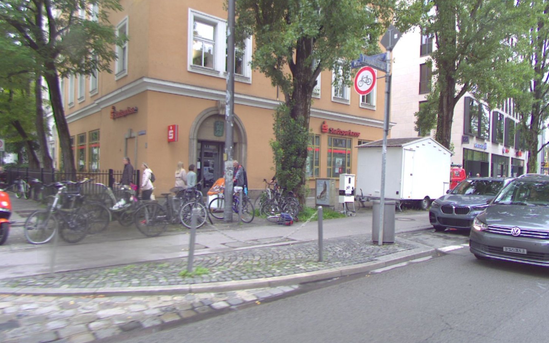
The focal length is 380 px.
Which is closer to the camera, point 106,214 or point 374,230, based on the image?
point 106,214

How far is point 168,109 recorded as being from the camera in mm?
16018

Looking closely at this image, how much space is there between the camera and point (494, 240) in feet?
20.7

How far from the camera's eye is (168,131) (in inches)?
629

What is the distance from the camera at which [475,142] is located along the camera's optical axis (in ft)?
115

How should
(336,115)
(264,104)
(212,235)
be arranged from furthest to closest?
(336,115) → (264,104) → (212,235)

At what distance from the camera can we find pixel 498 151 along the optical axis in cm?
4121

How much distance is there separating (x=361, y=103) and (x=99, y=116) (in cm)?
1565

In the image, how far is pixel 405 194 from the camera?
15323mm

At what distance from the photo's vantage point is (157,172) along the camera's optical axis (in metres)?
15.8

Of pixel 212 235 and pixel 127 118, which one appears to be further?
pixel 127 118

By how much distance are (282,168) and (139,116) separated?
7.43m

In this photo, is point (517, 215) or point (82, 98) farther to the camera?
point (82, 98)

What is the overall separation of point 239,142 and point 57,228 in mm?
13572

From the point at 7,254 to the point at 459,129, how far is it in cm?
3364

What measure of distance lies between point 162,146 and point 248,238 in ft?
29.5

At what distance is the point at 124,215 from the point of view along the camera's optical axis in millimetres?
5629

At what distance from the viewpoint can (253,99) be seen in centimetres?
1862

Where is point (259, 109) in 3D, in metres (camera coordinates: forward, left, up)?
(19.06, 0.72, 3.01)

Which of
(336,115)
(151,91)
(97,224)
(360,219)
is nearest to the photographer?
(97,224)

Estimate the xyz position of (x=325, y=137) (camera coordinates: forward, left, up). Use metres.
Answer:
(22.23, -2.98, 1.91)

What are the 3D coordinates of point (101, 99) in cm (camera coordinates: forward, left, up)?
(1969, 888, 358)

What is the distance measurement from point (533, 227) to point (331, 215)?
266 inches
